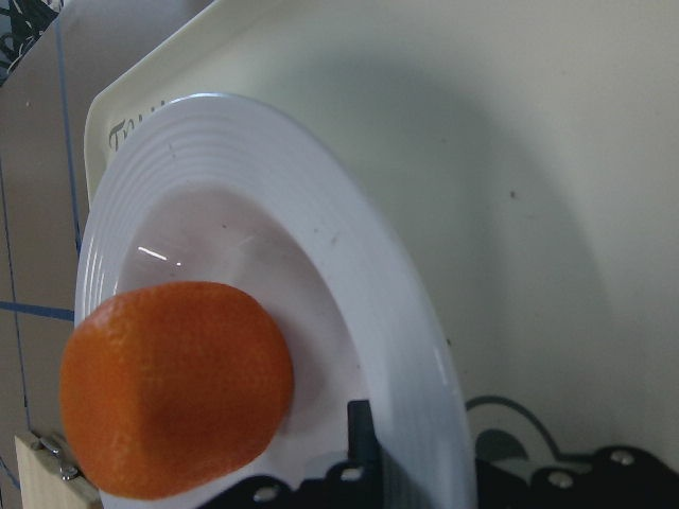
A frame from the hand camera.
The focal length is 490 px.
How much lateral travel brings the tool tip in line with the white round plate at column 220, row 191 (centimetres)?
left by 5.3
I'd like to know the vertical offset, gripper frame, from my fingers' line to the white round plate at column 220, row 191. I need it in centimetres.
up by 7.9
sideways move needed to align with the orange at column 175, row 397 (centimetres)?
left by 6.5
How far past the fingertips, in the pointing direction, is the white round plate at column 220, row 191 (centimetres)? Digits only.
1.2
